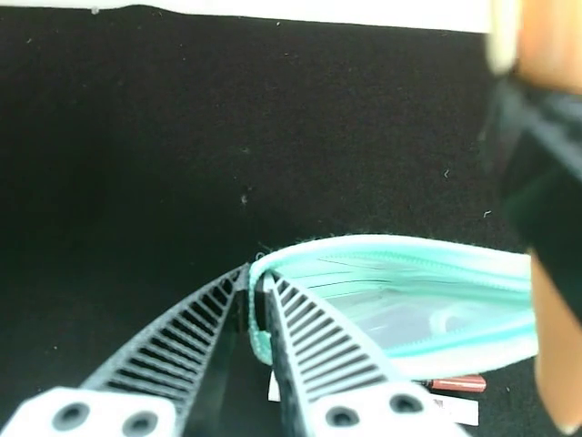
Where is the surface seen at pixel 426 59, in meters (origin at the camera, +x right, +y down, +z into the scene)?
(0.116, -0.121, 0.330)

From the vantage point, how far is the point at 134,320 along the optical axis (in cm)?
28.4

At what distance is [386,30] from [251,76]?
11.5 cm

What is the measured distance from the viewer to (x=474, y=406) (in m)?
0.29

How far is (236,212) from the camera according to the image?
0.975 feet

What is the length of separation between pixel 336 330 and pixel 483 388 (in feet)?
0.82

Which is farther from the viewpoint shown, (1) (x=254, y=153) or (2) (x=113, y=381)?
(1) (x=254, y=153)

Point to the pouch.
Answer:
(409, 301)

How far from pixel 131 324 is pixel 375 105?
0.785 feet

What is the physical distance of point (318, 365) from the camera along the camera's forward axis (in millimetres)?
92

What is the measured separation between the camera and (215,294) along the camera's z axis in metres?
0.13

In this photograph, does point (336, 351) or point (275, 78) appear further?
point (275, 78)

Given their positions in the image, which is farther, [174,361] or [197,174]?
[197,174]

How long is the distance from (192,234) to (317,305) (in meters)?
0.20

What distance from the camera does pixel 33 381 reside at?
0.27 m

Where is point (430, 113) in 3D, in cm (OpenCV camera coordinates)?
(11.6, -7.7, 32.2)

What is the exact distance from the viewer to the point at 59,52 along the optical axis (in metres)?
0.31

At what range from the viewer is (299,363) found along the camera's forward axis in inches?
3.64
